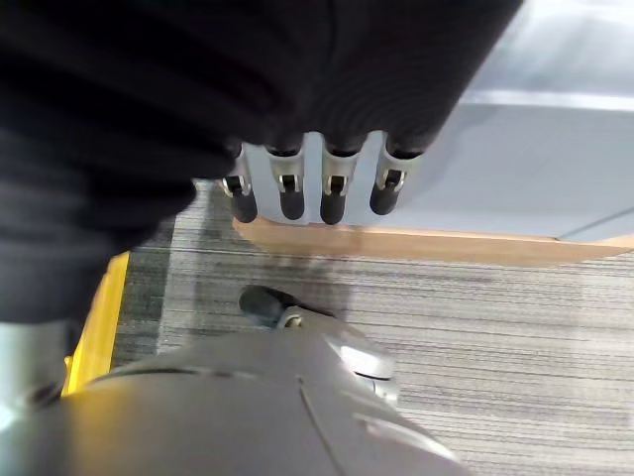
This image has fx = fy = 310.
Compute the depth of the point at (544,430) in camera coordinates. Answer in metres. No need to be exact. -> approx. 0.54 m
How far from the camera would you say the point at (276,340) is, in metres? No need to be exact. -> approx. 0.21 m
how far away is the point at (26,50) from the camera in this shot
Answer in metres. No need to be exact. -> approx. 0.04 m
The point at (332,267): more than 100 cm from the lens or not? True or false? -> false
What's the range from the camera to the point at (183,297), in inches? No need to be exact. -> approx. 23 in
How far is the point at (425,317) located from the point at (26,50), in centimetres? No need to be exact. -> approx. 61 cm
